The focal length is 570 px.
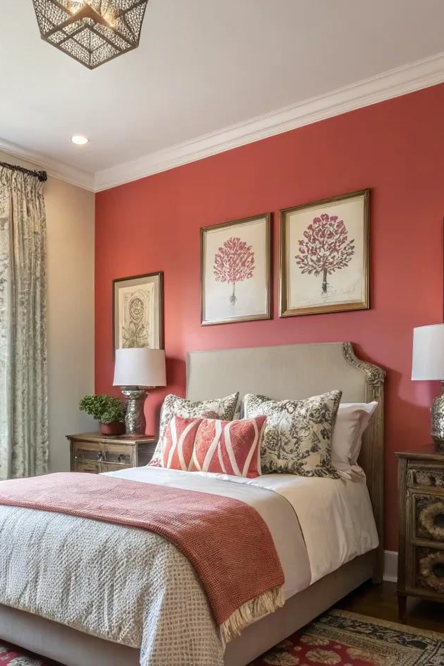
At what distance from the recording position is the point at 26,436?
4.17 metres

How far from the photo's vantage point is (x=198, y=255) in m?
4.43

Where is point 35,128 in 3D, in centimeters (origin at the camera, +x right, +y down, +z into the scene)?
(-132, -142, 416)

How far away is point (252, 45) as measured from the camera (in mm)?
3281

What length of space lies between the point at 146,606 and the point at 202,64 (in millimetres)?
2912

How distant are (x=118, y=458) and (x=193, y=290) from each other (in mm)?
1395

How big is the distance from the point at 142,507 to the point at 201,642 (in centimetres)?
59

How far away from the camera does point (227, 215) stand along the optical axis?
4297mm

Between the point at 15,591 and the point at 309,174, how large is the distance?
307cm

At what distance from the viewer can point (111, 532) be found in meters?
1.93

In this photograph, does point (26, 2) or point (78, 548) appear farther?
point (26, 2)

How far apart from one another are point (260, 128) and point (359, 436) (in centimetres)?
222

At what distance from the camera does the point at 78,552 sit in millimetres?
1942

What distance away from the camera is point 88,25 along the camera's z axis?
2.44 metres

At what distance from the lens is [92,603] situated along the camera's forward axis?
185cm

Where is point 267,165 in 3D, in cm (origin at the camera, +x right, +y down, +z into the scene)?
(30, -112, 415)

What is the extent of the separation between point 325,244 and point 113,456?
206 centimetres

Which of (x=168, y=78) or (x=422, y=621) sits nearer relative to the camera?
(x=422, y=621)

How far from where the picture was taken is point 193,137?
174 inches

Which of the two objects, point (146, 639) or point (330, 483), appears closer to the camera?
point (146, 639)

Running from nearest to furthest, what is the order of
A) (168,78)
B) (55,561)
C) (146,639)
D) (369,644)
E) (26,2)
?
(146,639) → (55,561) → (369,644) → (26,2) → (168,78)

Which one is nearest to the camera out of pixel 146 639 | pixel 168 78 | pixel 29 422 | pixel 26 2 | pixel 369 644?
pixel 146 639

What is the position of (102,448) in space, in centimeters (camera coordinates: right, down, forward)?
(-89, 86, 411)
